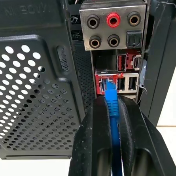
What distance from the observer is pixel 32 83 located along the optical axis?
0.386ft

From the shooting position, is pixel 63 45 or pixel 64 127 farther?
pixel 64 127

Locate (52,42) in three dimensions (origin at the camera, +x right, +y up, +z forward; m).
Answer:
(-0.021, 0.028, 0.095)

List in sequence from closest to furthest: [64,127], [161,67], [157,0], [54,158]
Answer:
[157,0] → [161,67] → [64,127] → [54,158]

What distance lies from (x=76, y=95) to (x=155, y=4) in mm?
81

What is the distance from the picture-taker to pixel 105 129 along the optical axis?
0.211 feet

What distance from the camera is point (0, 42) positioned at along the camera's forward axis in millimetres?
96

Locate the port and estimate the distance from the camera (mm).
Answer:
[104,82], 117 mm

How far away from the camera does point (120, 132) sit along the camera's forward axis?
78 millimetres

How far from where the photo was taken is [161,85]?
0.116 metres

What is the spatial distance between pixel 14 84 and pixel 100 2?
0.084 m

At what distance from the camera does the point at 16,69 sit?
0.110 meters

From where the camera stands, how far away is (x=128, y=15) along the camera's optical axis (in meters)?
0.085

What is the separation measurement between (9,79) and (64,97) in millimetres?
42

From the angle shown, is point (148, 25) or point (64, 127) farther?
point (64, 127)

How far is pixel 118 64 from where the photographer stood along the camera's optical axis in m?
0.108

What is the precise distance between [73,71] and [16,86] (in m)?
0.047

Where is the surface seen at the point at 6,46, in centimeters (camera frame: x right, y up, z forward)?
(-5.0, 2.6, 9.8)

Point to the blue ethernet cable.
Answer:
(113, 110)
